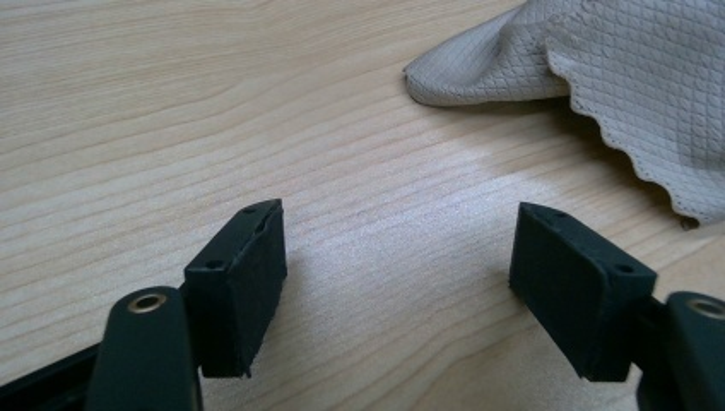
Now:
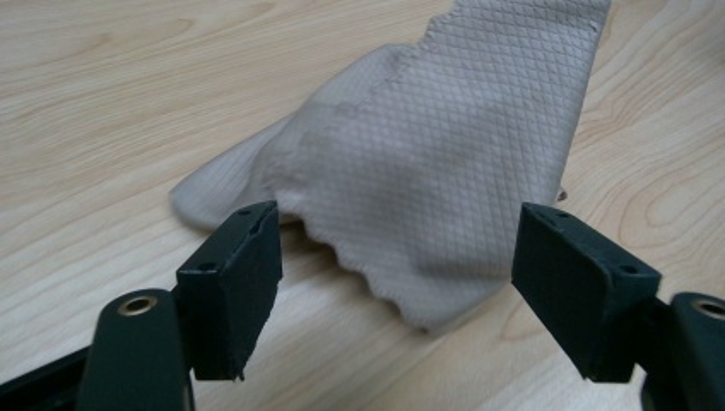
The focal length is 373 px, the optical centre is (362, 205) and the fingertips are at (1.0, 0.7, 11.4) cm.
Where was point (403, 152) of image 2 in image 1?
[705, 14]
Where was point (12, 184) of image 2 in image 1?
[261, 56]
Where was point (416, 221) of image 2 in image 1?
[698, 101]
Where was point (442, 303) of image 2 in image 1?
[718, 197]
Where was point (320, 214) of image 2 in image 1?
[588, 84]
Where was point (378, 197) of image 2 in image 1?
[657, 69]
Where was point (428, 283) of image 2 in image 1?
[698, 174]
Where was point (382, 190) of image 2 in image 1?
[664, 61]
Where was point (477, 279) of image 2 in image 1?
out of view
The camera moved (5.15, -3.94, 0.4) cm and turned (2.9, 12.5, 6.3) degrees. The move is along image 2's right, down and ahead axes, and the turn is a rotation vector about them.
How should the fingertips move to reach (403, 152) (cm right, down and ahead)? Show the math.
Same point in image 1: (705, 14)
Lens distortion: small
With the camera's turn undone = (705, 14) rotated by (-2.9, -12.5, -6.3) degrees = (556, 36)
Disparity in x = 556 - 403 = 153 px
Pixels from centre = 556 - 362 = 194 px
Depth = (focal length × move right - pixels from centre × move ahead) / disparity = (373 × 5.15 - 194 × 0.4) / 153 = (1920.95 - 77.6) / 153 = 1843.35 / 153 = 12.0 cm
Right of the camera = (x - centre x) × depth / focal length = (403 - 362) × 12.0 / 373 = 1.3 cm
Down from the camera = (y - centre y) × depth / focal length = (152 - 205) × 12.0 / 373 = -1.7 cm
Offset = (right, down, depth) - fingertips = (1.3, -1.7, 12.0) - (1.0, 0.7, 11.4) = (0.3, -2.4, 0.6) cm
If I closed now, would that point be between the fingertips? no
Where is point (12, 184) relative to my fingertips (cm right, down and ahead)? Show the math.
Same point in image 1: (261, 56)
Lens distortion: small
With the camera's turn undone = (261, 56) rotated by (-2.9, -12.5, -6.3) degrees = (153, 82)
Disparity in x = 153 - 12 = 141 px
Pixels from centre = 153 - 362 = -209 px
Depth = (focal length × move right - pixels from centre × move ahead) / disparity = (373 × 5.15 - (-209) × 0.4) / 141 = (1920.95 - (-83.6)) / 141 = 2004.55 / 141 = 14.2 cm
Right of the camera ≈ -13.5 cm
Down from the camera ≈ -0.8 cm
Offset = (right, down, depth) - fingertips = (-13.5, -0.8, 14.2) - (1.0, 0.7, 11.4) = (-14.5, -1.5, 2.8) cm
If I closed now, would that point be between the fingertips? no
